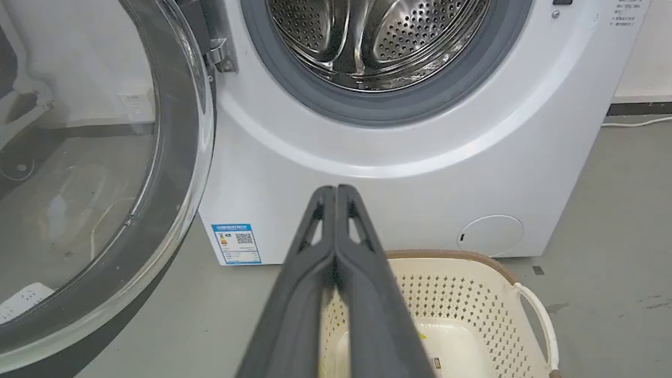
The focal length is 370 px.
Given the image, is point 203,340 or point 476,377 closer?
point 476,377

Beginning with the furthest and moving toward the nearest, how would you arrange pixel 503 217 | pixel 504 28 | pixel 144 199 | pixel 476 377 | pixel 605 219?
pixel 605 219
pixel 503 217
pixel 476 377
pixel 504 28
pixel 144 199

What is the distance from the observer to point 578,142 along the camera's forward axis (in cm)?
50.0

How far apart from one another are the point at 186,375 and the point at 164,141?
1.367 feet

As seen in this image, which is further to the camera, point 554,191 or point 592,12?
point 554,191

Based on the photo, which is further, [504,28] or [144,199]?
[504,28]

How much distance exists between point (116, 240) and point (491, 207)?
51.7 centimetres

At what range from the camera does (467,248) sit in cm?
65.7

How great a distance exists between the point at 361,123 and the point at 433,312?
13.16 inches

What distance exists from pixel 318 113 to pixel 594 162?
0.799 metres

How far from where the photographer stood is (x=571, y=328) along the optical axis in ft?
1.949

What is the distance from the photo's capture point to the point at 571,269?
679 millimetres

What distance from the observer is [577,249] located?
71.2 centimetres

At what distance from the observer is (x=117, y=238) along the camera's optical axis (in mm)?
343

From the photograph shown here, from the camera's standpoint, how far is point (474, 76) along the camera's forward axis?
0.465m

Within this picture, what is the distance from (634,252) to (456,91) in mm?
545

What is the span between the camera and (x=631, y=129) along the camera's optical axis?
101.3 cm

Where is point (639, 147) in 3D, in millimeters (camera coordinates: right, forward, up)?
(820, 941, 111)

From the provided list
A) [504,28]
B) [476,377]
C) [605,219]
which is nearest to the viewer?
[504,28]

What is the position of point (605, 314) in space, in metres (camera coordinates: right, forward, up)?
(0.460, 0.607, -0.215)

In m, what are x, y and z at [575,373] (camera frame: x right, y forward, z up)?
(0.361, 0.540, -0.280)

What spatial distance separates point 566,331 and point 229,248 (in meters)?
0.591

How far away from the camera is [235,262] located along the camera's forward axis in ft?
2.257
